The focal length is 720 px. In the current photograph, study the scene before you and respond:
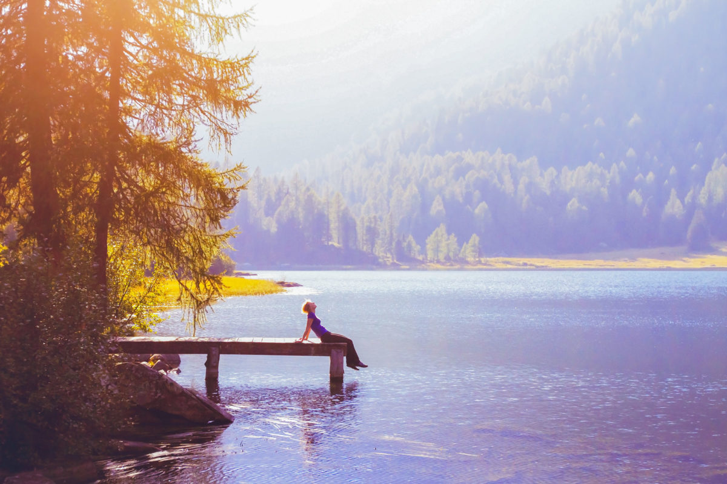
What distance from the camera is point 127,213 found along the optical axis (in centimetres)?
2103

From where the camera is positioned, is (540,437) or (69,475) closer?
(69,475)

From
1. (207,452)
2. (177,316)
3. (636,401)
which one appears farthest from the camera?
(177,316)

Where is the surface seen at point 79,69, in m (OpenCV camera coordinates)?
(-8.33, -5.05, 21.00)

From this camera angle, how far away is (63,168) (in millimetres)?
19578

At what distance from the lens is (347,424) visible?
2134 cm

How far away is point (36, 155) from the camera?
20031 millimetres

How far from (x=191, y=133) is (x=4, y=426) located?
10719mm

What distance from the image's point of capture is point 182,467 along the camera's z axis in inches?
650

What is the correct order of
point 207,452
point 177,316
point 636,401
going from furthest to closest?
point 177,316, point 636,401, point 207,452

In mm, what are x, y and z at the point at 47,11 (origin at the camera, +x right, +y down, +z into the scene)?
(-9041, -6588, 20484)

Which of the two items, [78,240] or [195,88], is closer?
[78,240]

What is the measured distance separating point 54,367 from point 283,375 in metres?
17.0

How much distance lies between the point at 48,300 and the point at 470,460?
1060 centimetres

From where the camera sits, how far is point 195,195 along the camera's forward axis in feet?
73.0

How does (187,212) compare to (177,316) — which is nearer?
(187,212)

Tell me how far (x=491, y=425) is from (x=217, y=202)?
35.5 ft

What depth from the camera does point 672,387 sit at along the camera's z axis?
2898 cm

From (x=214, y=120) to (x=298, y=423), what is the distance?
972cm

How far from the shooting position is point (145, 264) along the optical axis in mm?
23578

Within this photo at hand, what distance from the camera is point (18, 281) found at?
1396 cm

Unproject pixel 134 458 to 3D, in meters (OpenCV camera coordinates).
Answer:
(-5.42, 5.13, 16.97)

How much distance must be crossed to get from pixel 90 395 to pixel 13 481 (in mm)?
2061
